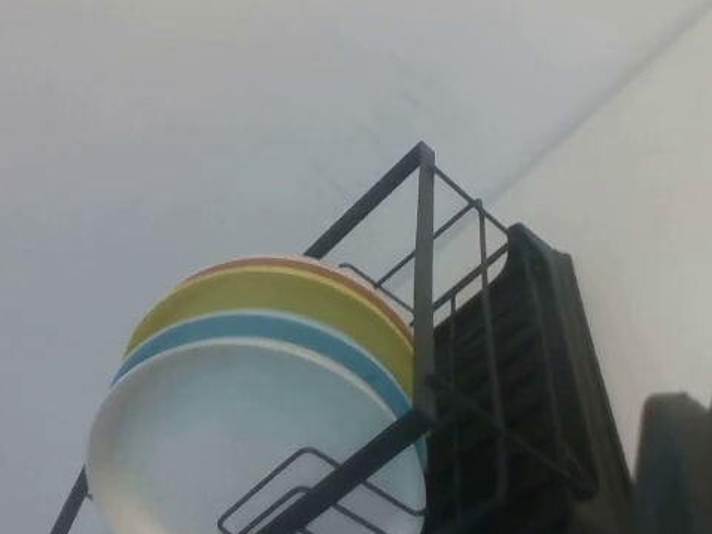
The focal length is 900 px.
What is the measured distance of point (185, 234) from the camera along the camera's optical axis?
79.0 cm

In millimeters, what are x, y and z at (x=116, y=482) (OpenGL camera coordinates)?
(-134, -121, -505)

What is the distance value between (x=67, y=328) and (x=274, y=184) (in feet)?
0.787

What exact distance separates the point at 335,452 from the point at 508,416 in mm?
92

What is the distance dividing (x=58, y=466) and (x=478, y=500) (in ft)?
1.928

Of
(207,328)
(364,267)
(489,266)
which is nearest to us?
(207,328)

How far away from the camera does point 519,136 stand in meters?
0.764

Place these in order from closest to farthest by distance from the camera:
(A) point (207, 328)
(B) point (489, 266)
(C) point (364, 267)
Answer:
(A) point (207, 328) → (B) point (489, 266) → (C) point (364, 267)

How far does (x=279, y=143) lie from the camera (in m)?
0.757

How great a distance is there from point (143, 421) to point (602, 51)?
0.474 meters

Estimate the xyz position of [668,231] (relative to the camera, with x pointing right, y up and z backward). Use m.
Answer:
(0.191, 0.021, -0.554)

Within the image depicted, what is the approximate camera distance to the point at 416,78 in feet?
2.420

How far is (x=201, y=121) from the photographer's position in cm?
74.6

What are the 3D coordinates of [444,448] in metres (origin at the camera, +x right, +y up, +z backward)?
(0.049, -0.100, -0.494)

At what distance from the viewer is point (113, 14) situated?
0.707 meters

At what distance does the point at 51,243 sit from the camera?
791 millimetres

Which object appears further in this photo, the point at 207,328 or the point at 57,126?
the point at 57,126

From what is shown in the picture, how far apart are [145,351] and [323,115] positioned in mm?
331

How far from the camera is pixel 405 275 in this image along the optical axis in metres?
0.813

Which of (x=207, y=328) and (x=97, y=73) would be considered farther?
(x=97, y=73)

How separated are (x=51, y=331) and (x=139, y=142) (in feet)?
0.678

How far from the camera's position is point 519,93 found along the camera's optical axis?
2.451 ft

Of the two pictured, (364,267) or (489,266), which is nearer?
(489,266)
